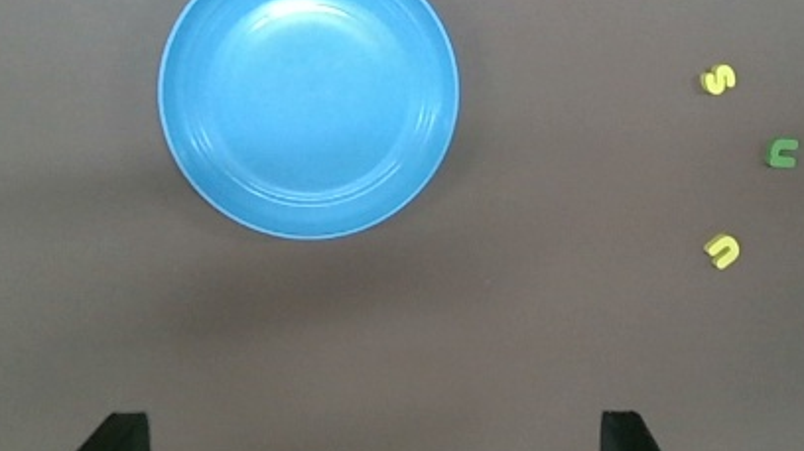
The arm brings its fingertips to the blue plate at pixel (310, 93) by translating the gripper 2.7 inches to the left, 2.4 inches up and 14.5 inches forward.
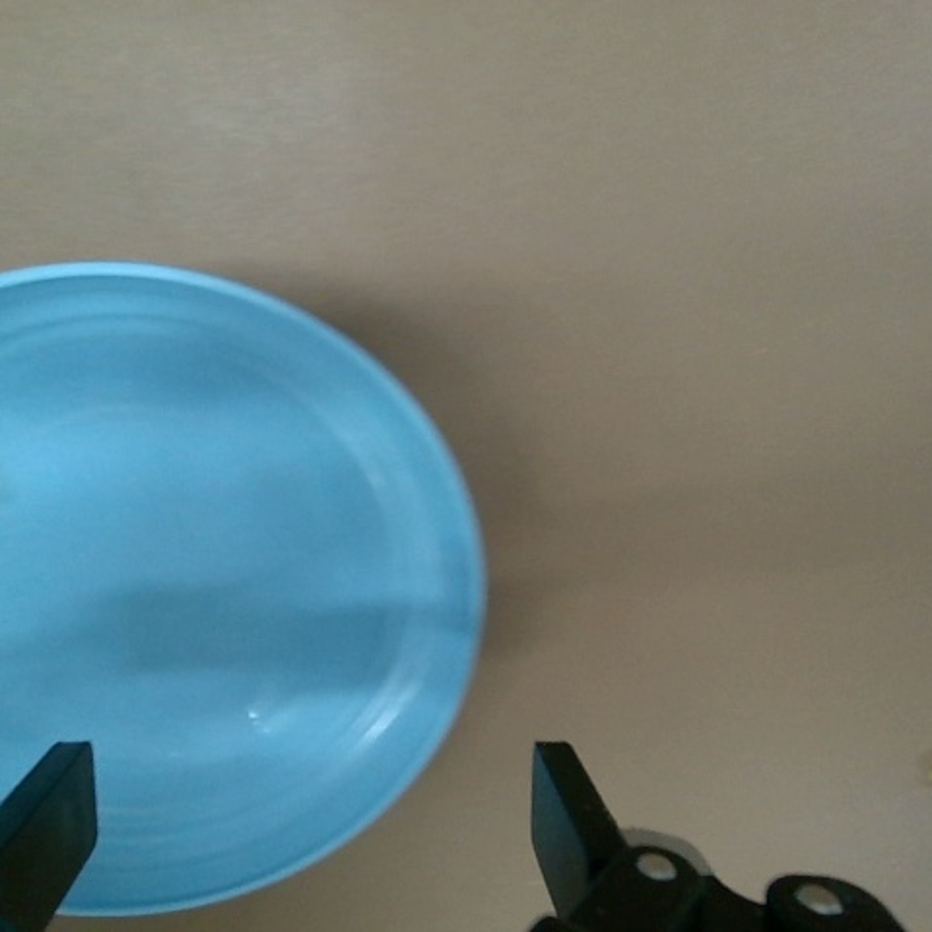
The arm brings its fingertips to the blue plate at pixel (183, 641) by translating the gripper 1.8 inches to the left, 0.2 inches up and 2.6 inches forward.
